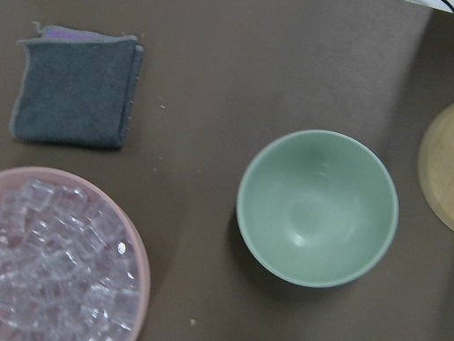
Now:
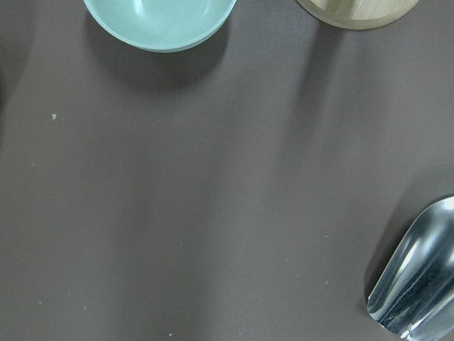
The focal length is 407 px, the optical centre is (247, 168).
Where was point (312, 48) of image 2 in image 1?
out of view
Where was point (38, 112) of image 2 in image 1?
[178, 317]
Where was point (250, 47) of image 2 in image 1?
[389, 262]
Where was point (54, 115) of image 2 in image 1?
[193, 321]
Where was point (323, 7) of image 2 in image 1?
out of view
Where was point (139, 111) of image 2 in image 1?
[276, 323]
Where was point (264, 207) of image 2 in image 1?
out of view
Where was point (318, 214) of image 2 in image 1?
out of view
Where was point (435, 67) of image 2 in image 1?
out of view
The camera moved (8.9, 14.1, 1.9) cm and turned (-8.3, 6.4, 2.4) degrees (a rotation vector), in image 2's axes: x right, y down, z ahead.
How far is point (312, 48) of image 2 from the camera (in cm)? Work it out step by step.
Same point in image 1: out of view, so can't triangulate
Estimated depth ≈ 38.8 cm
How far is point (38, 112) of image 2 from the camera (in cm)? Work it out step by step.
Same point in image 1: (178, 317)
Lens distortion: small
With the camera's turn undone = (178, 317) rotated by (8.3, -6.4, -2.4) degrees = (139, 259)
Parallax in y = 259 - 112 = 147 px
Pixels from centre = 259 - 168 = 91 px
Depth = (focal length * move down - pixels from centre * move ahead) / parallax = (407 * 14.1 - 91 * 1.9) / 147 = (5738.7 - 172.9) / 147 = 5565.8 / 147 = 37.9 cm
